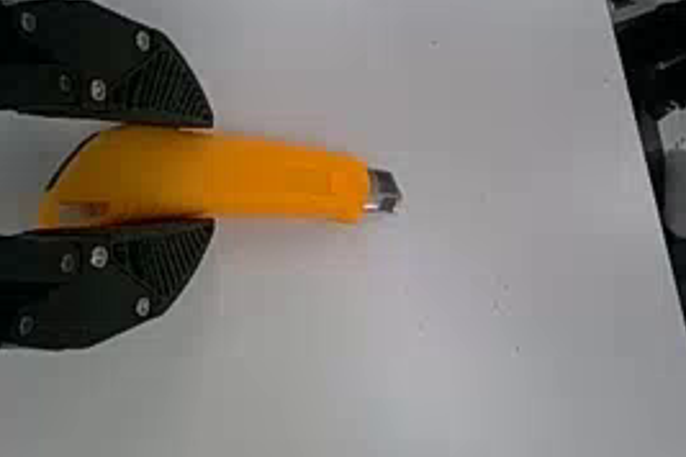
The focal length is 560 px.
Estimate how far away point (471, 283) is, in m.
0.300
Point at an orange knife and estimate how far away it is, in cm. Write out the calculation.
Location: (276, 175)
Endpoints: (54, 177), (380, 172)
Size in pixels = sqrt((380 - 54)^2 + (177 - 172)^2) = 326 px
True size ≈ 13.1 cm
Distance from the camera = focal length * true size / size in pixels = 560 * 13.1 / 326 = 22.5 cm
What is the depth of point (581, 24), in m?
0.422
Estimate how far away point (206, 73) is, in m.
0.219
